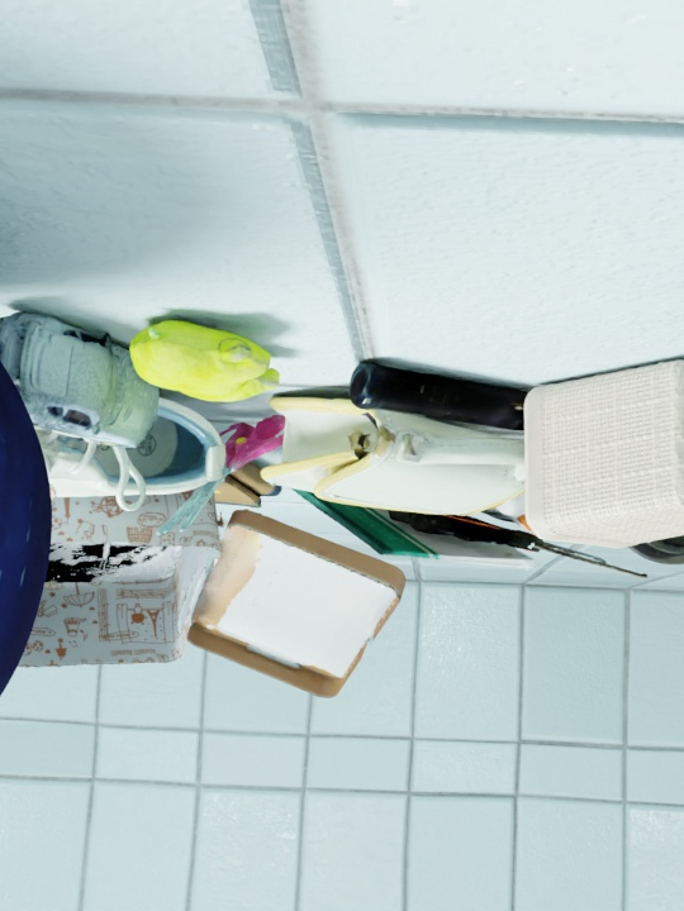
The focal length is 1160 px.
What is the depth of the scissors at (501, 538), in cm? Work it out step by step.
Edges: (393, 520), (633, 570)
Actual size across the line of sight ≈ 19.5 cm
Size in pixels = √((633 − 393)² + (570 − 520)²) = 245 px
Distance = focal length × actual size ÷ size in pixels = 1160 × 19.5 ÷ 245 = 92.3 cm
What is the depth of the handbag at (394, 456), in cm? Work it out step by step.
Edges: (284, 442), (525, 479)
Actual size across the line of sight ≈ 15.6 cm
Size in pixels = √((525 − 284)² + (479 − 442)²) = 244 px
Distance = focal length × actual size ÷ size in pixels = 1160 × 15.6 ÷ 244 = 74.2 cm
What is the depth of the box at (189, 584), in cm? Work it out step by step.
Edges: (47, 565), (400, 602)
Actual size across the line of sight ≈ 25.6 cm
Size in pixels = √((400 − 47)² + (602 − 565)²) = 355 px
Distance = focal length × actual size ÷ size in pixels = 1160 × 25.6 ÷ 355 = 83.7 cm
